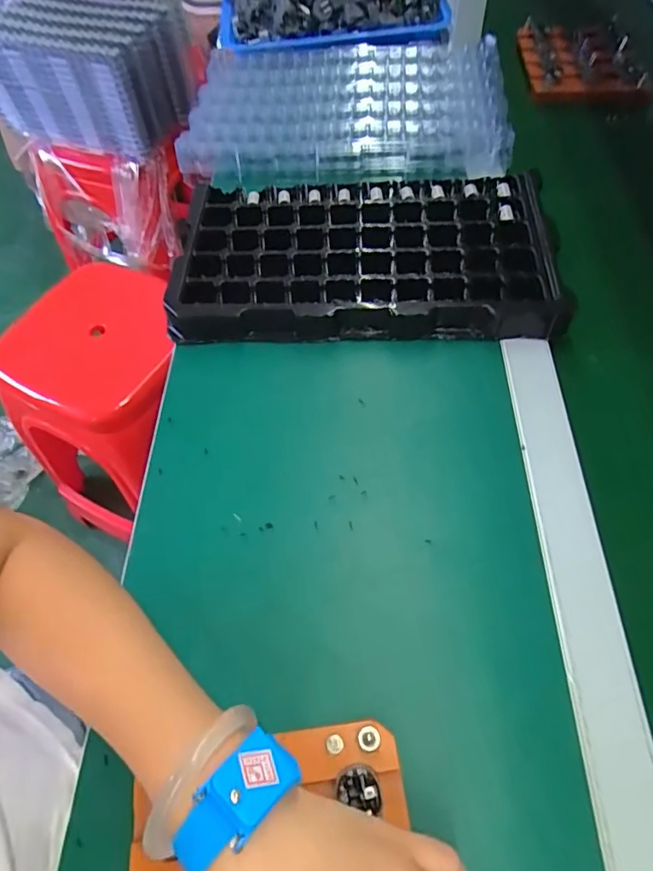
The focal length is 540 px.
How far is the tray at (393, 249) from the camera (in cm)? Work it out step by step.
Edges: (163, 298), (569, 293)
Physical size ≈ 39.6 cm
Apparent size = √((569 − 163)² + (298 − 293)²) = 406 px
Depth = focal length × physical size ÷ apparent size = 540 × 39.6 ÷ 406 = 52.7 cm
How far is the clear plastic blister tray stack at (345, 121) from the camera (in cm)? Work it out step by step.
Edges: (175, 144), (510, 123)
Physical size ≈ 41.0 cm
Apparent size = √((510 − 175)² + (144 − 123)²) = 336 px
Depth = focal length × physical size ÷ apparent size = 540 × 41.0 ÷ 336 = 65.9 cm
